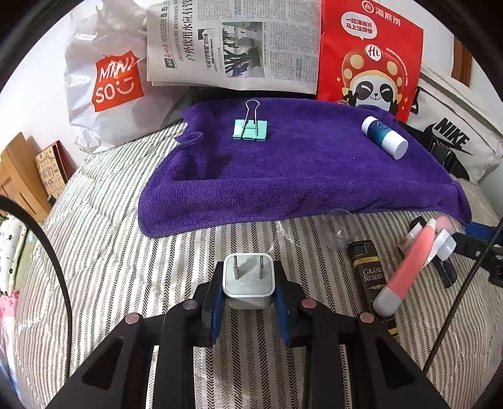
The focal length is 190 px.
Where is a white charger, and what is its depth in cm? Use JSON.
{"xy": [247, 280], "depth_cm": 9.4}
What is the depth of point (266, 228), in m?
0.15
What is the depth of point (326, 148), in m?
0.21
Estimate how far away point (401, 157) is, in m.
0.22
